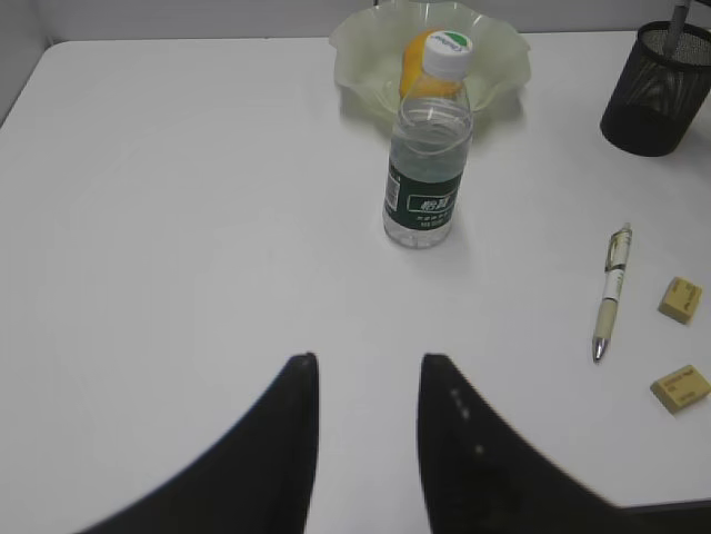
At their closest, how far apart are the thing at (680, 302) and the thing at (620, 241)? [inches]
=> 1 inch
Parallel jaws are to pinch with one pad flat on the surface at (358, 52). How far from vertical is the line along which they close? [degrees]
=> 61°
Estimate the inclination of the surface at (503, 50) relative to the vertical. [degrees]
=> 35°
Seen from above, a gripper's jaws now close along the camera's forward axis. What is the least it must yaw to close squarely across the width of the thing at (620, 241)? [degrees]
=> 66°
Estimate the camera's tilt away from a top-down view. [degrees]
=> 40°
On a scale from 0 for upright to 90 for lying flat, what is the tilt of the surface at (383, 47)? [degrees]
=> 28°
